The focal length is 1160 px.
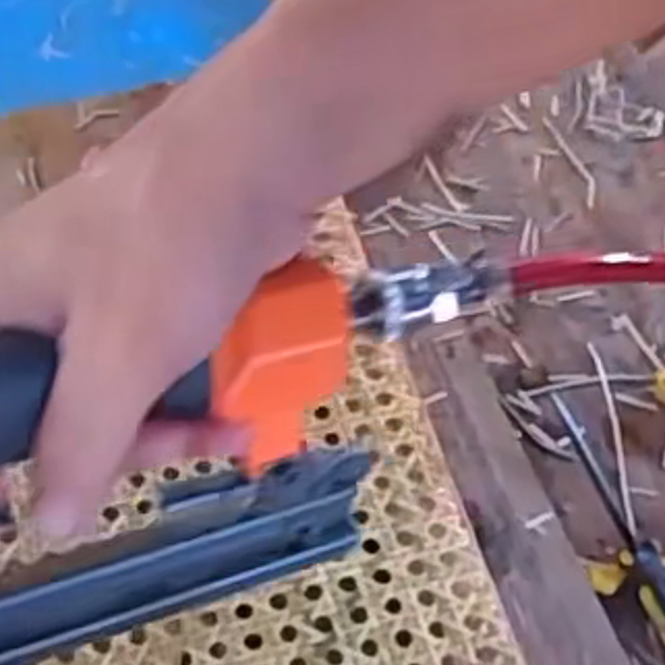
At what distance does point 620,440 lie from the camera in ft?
2.143

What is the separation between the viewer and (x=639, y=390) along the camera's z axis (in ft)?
2.193

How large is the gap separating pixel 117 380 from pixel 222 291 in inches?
1.48

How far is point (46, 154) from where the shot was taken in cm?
75.5

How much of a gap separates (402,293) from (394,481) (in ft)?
0.426

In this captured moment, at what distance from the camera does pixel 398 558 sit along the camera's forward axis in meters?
0.472

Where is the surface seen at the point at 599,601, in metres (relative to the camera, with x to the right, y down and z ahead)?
(0.131, 0.133, 0.582)

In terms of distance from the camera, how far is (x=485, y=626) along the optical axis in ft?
1.516

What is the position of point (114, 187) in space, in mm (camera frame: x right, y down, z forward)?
(-59, -39, 311)

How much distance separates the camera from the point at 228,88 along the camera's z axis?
31.1 centimetres

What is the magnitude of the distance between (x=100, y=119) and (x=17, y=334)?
18.56 inches

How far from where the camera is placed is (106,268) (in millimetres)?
306

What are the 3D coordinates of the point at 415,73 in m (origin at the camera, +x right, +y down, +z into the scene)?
(0.024, -0.074, 0.333)

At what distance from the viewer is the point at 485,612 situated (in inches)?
18.32

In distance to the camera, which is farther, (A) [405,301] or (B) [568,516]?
(B) [568,516]

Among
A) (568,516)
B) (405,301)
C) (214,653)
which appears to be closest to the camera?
(405,301)

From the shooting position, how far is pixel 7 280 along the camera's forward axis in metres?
0.324

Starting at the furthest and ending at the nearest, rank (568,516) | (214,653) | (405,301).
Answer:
(568,516) → (214,653) → (405,301)

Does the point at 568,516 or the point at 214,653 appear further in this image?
the point at 568,516

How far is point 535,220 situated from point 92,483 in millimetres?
478

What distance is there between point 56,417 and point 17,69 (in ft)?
5.258

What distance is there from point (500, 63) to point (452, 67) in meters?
0.018
